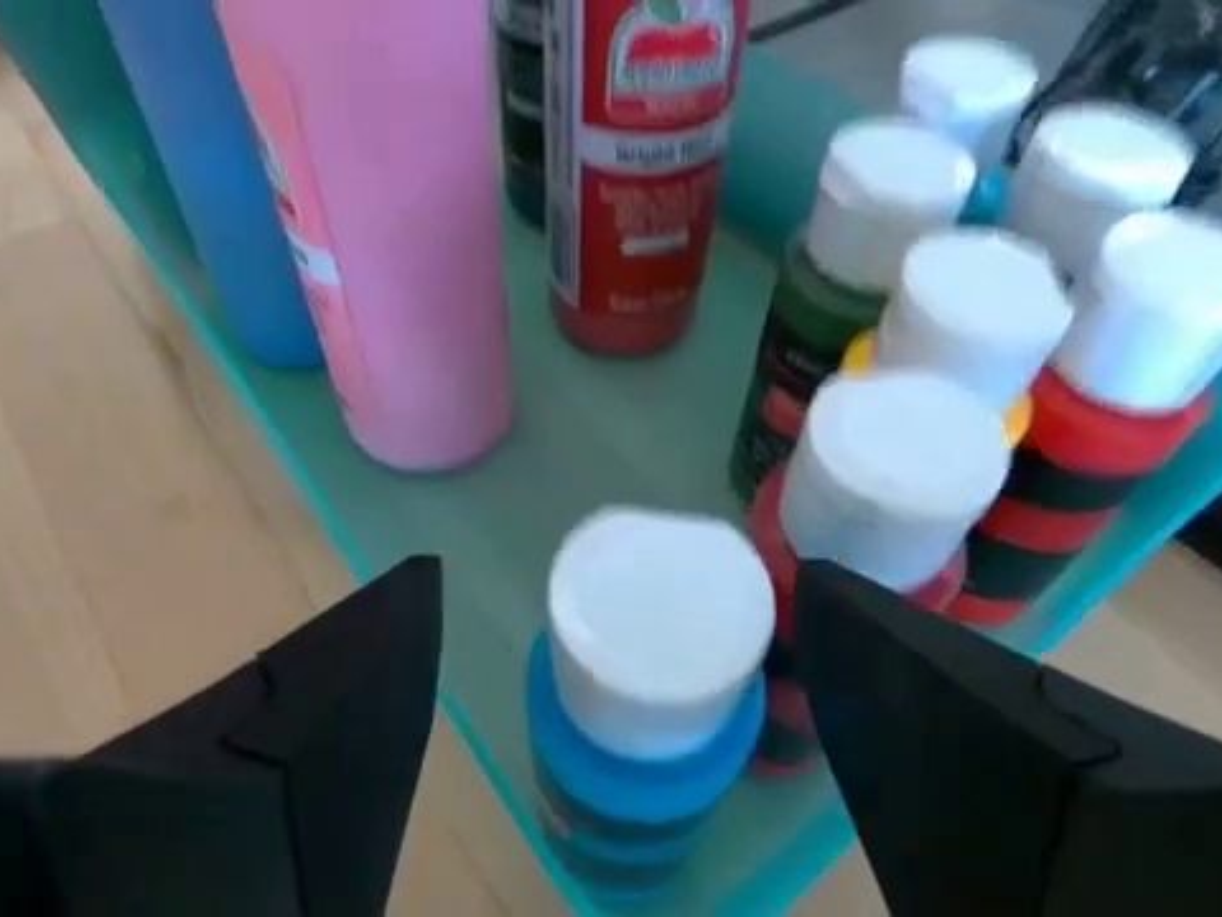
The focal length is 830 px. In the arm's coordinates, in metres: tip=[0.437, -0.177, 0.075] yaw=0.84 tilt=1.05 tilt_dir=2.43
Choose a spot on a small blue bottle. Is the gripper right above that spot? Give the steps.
Small blue bottle: pixel (645, 727)
Spot straight below the gripper: (628, 593)
Offset right in the image ≈ 0.000 m
Offset up in the image ≈ -0.018 m
Image right, in the arm's axes = (cos(yaw), sin(yaw)) = (cos(0.84), sin(0.84)) = (0.667, 0.745)
Image up, in the arm's axes = (-sin(yaw), cos(yaw)) = (-0.745, 0.667)
Move = offset right · image right + offset up · image up = 0.000 · (0.667, 0.745) + (-0.018) · (-0.745, 0.667) = (0.013, -0.012) m
New position = tip + move = (0.437, -0.177) + (0.013, -0.012) = (0.450, -0.189) m
Length of the move = √(0.013² + (-0.012)²) = 0.018 m
Lined up (within 0.02 m)? 0.018 < 0.02, so yes
